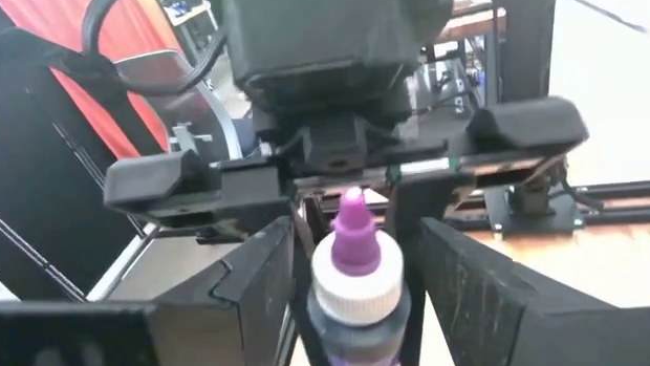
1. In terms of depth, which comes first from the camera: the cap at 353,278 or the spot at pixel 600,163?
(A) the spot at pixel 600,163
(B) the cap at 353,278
B
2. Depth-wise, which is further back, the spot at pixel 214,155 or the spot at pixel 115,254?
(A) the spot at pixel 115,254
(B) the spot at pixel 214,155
A
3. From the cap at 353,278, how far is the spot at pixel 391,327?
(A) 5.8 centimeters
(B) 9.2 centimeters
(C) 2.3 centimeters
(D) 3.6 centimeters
C
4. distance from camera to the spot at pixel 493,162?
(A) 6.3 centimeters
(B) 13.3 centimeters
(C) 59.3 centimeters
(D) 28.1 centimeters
B
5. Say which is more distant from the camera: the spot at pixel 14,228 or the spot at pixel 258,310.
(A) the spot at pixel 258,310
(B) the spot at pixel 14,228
B
